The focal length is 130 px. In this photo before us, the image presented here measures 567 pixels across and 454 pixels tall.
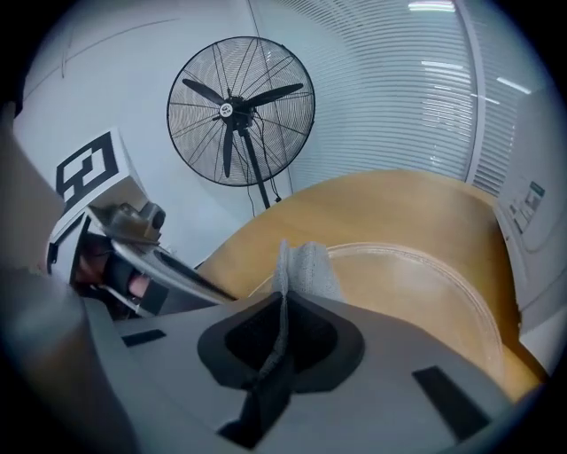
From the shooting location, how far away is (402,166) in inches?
17.22

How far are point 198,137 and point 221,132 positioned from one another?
0.133 metres

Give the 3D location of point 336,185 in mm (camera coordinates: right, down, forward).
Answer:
(124, -98, 301)

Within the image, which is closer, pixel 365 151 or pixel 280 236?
pixel 280 236

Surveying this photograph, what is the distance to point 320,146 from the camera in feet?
2.294

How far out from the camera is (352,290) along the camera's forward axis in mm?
109

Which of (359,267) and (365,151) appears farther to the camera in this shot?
(365,151)

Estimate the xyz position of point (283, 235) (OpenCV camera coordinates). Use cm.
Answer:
(-0.1, 1.3, 19.9)

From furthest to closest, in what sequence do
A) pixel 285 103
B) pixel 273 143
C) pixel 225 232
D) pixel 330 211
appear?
1. pixel 225 232
2. pixel 273 143
3. pixel 285 103
4. pixel 330 211

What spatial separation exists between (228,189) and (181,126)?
1.575ft

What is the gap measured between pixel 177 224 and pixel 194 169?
17.01 inches

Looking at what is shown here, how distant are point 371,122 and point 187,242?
1316 mm

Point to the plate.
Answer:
(425, 288)

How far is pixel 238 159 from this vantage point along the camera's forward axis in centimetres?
65.8

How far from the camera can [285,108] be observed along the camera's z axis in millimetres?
490

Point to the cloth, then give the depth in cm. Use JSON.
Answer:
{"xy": [308, 265], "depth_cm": 12.4}

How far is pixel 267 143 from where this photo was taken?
623 mm

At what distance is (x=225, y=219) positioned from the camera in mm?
950

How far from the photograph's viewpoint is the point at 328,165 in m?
0.725
